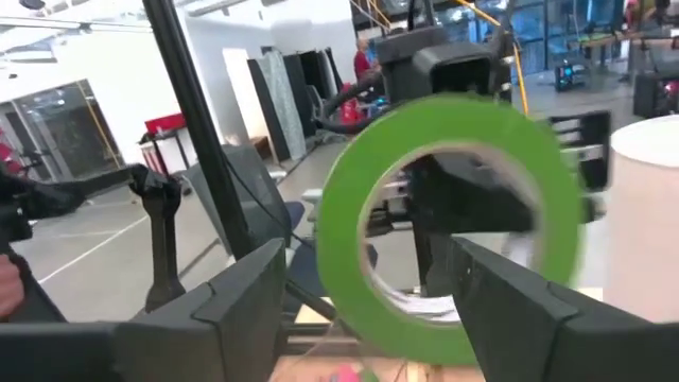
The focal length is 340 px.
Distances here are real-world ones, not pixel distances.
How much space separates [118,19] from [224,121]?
1.984 m

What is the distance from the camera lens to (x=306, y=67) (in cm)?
580.4

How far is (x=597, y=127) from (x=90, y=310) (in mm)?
3360

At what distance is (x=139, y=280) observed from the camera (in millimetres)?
2967

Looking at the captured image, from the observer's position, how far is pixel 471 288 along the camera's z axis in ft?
0.293

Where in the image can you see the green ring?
(555, 202)

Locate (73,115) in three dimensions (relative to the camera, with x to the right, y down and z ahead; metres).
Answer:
(-3.802, -1.129, 4.921)

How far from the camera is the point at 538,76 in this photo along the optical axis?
5323mm

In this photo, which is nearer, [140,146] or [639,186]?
[639,186]

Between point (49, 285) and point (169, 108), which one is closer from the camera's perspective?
point (49, 285)

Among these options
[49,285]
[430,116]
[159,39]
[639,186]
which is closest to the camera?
[430,116]

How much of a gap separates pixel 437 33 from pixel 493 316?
0.253 meters

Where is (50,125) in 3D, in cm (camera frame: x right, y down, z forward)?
(-406.7, -95.9, 483.5)

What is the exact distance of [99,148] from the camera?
5.103 metres

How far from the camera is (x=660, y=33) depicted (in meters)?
3.947

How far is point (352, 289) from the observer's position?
14.9 cm

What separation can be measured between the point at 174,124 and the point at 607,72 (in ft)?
21.636

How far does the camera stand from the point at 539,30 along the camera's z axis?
199.17 inches
